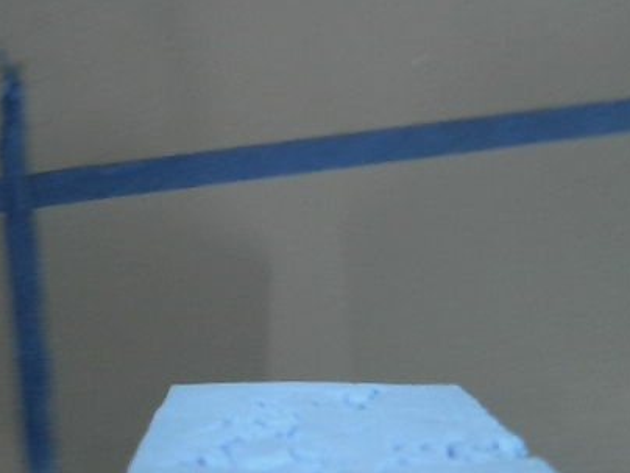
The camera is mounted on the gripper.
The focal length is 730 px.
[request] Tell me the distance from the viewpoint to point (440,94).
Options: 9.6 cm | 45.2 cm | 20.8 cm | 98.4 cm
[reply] 20.8 cm
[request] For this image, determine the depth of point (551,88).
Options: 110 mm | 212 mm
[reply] 212 mm
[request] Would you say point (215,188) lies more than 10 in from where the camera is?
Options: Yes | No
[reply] No
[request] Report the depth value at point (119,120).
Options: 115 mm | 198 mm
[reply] 198 mm
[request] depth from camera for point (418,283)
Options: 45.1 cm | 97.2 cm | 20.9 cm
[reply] 20.9 cm
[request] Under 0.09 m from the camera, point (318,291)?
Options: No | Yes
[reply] No
